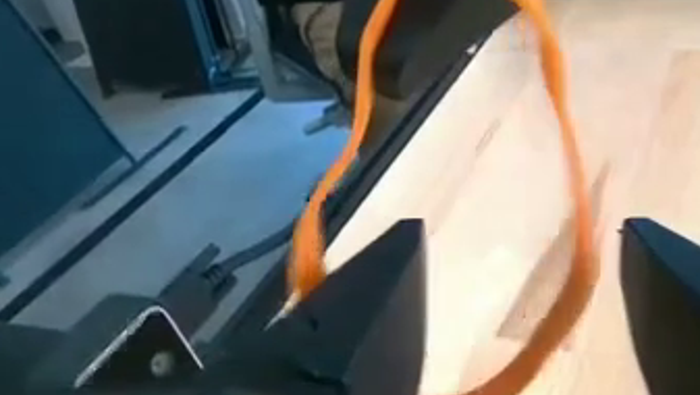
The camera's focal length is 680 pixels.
Tell me the distance from the camera to the point at <231, 13>. (in cm)
Around 286.1 cm.

Estimate depth: the point at <688, 221>. (in cm)
Around 28.6 cm.

how far away is the point at <543, 186> from the camera in this shot
(in cm)
Around 33.8 cm.

Estimate how far from the lens the point at <389, 250> is. (in cm)
Around 9.2 cm.

which one is more distant the point at <368, 281> or the point at <217, 344>
The point at <217, 344>.

